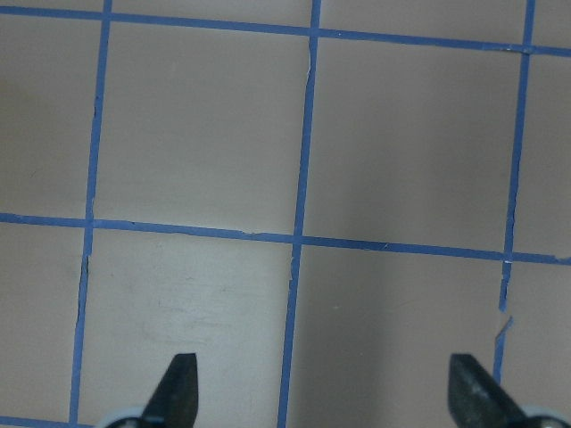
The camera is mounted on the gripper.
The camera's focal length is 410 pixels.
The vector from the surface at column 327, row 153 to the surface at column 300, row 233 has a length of 9.6 cm.
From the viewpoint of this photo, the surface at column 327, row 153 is 47.3 cm away.
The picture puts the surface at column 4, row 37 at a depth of 47.4 cm.
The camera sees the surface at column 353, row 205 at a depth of 47.3 cm.
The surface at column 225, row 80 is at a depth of 47.3 cm.
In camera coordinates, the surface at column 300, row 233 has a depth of 47.3 cm.
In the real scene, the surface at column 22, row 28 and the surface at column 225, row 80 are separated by 24.2 cm, point to point.
